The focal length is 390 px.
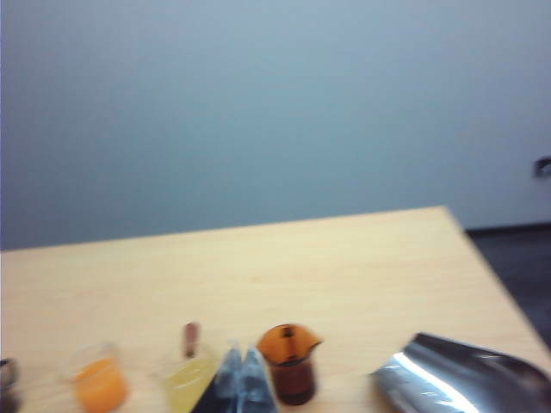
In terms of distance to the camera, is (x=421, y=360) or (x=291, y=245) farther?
(x=291, y=245)

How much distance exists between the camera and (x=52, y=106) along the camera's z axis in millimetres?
1691

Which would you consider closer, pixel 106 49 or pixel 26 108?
pixel 106 49

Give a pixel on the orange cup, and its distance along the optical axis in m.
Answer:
(99, 380), 0.418 m

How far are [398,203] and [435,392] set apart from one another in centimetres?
149.0

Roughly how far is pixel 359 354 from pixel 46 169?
1851 millimetres

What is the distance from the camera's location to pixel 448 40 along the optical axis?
152.2 cm

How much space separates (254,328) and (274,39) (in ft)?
4.181

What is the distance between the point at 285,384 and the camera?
392mm

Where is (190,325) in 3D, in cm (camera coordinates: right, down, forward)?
(-10.9, 14.7, 47.7)

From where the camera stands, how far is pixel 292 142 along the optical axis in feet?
5.531

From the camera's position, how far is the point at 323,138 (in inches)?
66.06

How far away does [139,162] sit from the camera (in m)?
1.767

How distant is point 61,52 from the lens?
1581mm

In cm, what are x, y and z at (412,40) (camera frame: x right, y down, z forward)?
(51.1, -63.5, 152.0)

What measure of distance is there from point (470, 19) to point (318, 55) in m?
0.587

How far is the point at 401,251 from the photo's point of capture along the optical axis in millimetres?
634

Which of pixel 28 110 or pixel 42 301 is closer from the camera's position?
pixel 42 301
